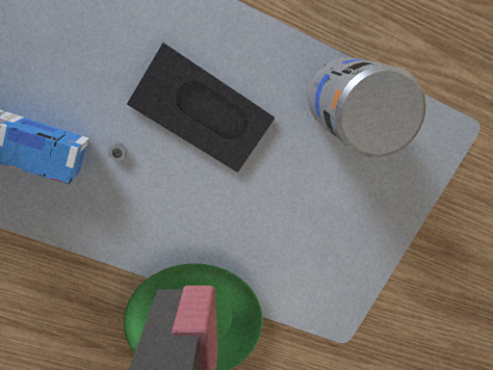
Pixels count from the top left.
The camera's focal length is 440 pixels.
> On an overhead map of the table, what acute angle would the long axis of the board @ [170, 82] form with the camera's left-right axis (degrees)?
34
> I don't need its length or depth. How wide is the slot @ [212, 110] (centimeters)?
3
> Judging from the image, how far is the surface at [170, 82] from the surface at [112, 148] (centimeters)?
9
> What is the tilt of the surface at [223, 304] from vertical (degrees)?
89
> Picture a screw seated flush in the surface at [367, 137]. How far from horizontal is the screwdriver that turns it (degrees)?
90
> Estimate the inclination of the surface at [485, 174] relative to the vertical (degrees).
90
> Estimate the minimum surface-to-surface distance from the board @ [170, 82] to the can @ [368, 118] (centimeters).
4
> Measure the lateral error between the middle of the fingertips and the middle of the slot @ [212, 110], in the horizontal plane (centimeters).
4
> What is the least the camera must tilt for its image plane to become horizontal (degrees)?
20
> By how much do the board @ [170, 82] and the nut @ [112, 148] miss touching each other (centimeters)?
4
